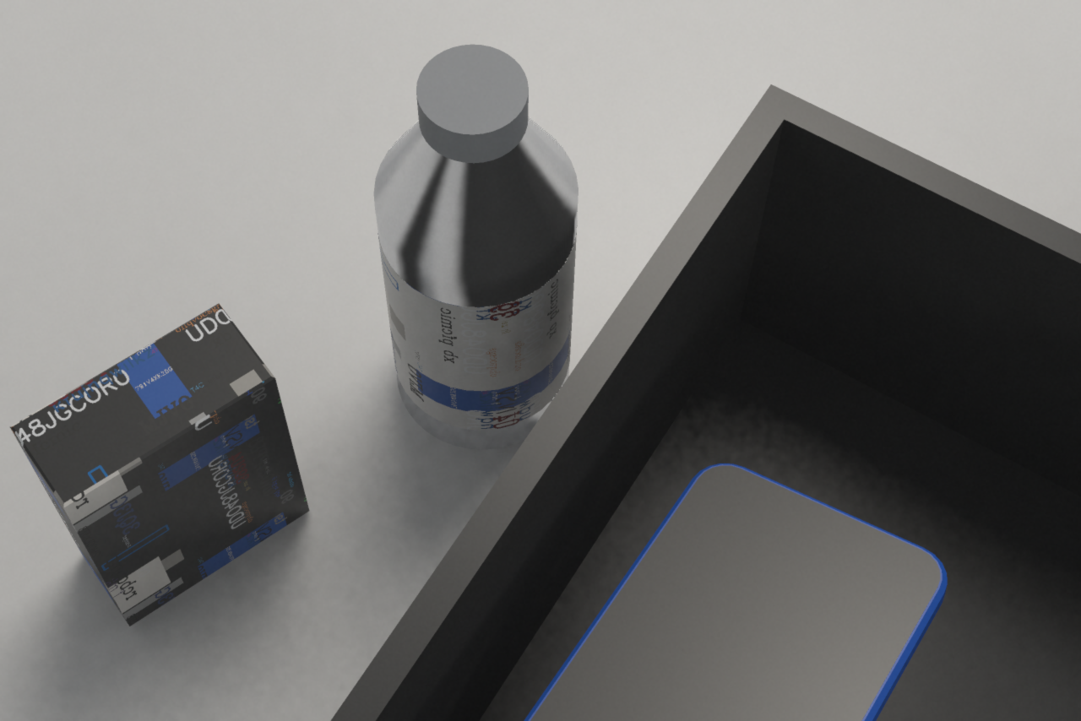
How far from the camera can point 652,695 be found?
18.09 inches

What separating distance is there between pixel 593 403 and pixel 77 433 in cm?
14.5

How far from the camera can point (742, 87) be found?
67.1 cm

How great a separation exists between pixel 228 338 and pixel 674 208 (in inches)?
7.91

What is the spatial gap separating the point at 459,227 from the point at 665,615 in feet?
0.397

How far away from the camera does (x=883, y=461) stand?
0.593m

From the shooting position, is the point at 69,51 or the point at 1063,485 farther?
the point at 69,51

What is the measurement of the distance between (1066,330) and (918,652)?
115 millimetres

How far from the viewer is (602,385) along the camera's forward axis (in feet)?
1.552

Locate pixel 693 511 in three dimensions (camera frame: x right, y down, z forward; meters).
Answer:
(0.043, 0.042, 0.496)

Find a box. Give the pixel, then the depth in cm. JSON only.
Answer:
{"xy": [169, 462], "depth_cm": 50.0}

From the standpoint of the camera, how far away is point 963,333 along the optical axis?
1.807 ft

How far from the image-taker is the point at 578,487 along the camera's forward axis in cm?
50.9

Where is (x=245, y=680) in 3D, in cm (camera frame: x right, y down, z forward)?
(-9.3, 10.1, 55.7)

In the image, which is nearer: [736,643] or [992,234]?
[736,643]

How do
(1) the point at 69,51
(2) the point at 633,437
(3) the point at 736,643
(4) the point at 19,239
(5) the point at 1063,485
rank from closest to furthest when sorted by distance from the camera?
(3) the point at 736,643
(2) the point at 633,437
(5) the point at 1063,485
(4) the point at 19,239
(1) the point at 69,51

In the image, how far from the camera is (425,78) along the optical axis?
0.472 m

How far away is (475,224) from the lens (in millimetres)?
490
